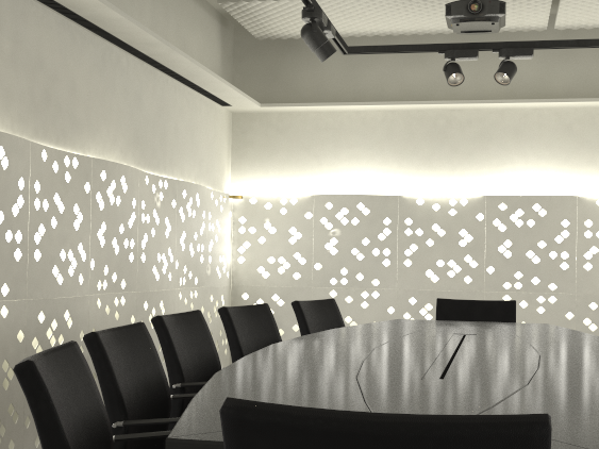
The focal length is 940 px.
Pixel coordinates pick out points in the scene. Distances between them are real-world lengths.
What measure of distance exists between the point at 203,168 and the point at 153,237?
1169mm

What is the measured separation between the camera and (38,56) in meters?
4.07

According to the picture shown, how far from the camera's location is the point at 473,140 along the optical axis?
6587mm

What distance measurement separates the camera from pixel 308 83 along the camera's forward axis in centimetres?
685

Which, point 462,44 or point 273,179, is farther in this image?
point 273,179

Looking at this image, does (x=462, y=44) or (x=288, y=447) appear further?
(x=462, y=44)

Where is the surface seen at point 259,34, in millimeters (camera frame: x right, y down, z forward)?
(-278, -1305, 6521)

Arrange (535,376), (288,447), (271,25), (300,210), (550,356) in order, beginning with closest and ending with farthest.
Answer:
(288,447), (535,376), (550,356), (271,25), (300,210)

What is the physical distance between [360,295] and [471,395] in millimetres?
4581

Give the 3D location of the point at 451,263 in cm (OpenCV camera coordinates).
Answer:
(106, 27, 659)

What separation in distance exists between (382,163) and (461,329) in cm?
279

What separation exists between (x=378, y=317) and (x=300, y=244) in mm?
752

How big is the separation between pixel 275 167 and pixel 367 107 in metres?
0.81

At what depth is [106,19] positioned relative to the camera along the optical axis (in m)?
4.32

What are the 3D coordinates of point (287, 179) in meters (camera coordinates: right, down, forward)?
(-0.09, -0.33, 6.85)

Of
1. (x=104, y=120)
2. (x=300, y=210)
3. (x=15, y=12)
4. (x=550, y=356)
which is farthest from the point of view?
(x=300, y=210)

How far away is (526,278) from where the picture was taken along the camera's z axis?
635 cm

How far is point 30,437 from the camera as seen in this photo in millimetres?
3903

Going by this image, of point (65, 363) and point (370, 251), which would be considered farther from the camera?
point (370, 251)

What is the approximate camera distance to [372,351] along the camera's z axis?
2.96 metres

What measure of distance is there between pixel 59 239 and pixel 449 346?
1.84 m

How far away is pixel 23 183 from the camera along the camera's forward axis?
3.83 metres

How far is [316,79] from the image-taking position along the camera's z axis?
685cm
